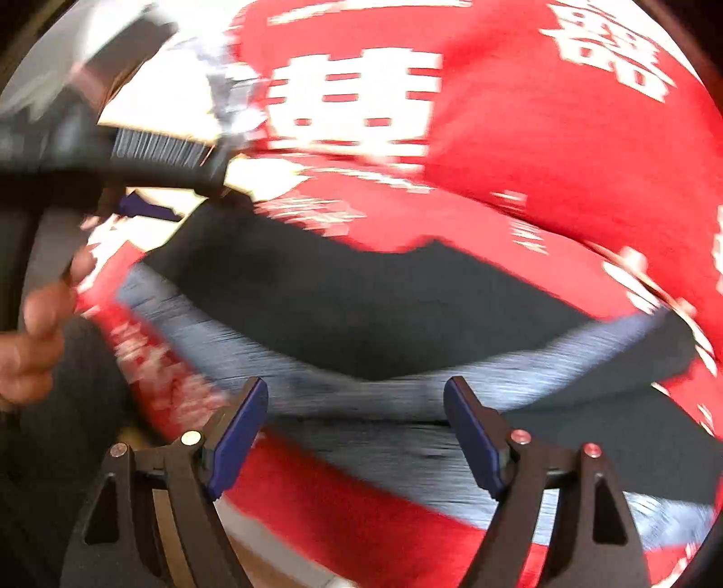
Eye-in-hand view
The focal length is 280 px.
Range to pixel [414, 450]?
A: 7.3 cm B: 14.0 cm C: 26.7 cm D: 51.1 cm
B
how far away is pixel [246, 414] from the camera in this shot
A: 8.9 cm B: 15.9 cm
A
Is pixel [465, 277] less than 16 cm out from the lens?
A: Yes B: No
B
Let me check the distance from pixel [414, 450] to pixel [246, 414].
A: 9.7 cm B: 45.7 cm C: 21.1 cm
A
